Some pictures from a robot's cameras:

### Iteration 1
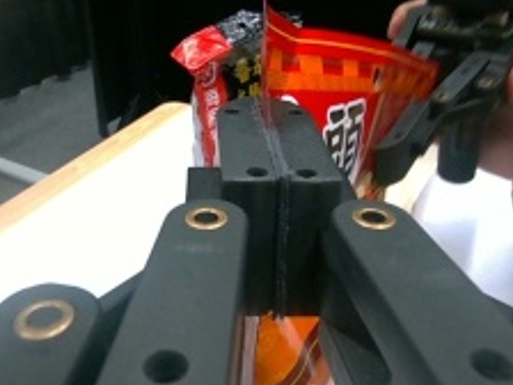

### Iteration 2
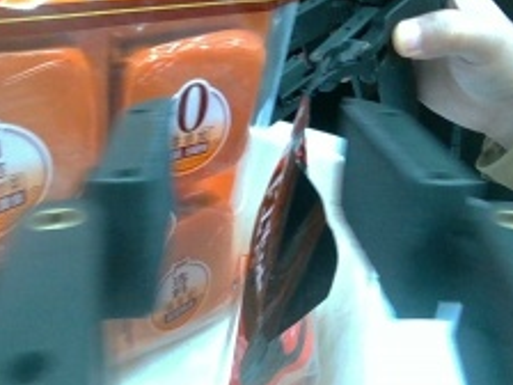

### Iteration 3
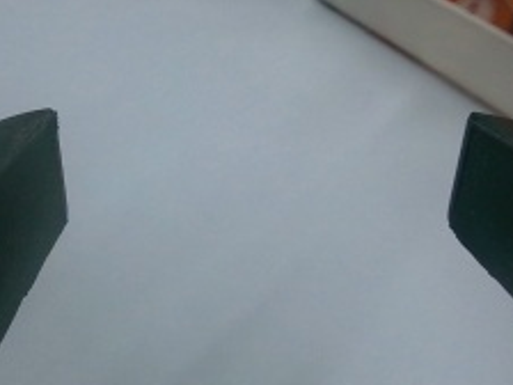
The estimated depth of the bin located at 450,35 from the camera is 12.6 inches.
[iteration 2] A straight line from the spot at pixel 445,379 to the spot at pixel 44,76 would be 9.3 inches long.
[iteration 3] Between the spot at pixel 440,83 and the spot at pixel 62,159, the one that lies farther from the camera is the spot at pixel 440,83.
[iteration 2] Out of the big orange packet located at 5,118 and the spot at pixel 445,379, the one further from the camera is the spot at pixel 445,379.
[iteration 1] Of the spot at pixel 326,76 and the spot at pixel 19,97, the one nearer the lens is the spot at pixel 326,76.
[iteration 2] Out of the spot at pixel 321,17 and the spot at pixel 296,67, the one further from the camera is the spot at pixel 321,17.
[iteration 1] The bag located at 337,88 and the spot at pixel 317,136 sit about 2.6 inches from each other.
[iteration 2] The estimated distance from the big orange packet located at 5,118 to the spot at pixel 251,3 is 3.6 inches.
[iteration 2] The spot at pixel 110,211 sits 3.2 inches from the camera.
